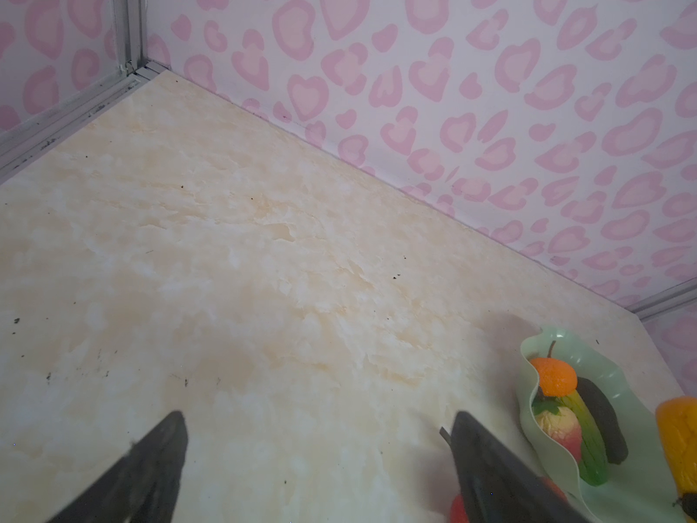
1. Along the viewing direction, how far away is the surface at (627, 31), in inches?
17.1
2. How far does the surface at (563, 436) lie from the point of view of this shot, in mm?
346
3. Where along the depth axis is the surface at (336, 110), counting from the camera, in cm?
52.3
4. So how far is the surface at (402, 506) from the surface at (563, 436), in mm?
201
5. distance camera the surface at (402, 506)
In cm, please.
27.1
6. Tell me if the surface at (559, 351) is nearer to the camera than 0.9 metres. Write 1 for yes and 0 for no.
1
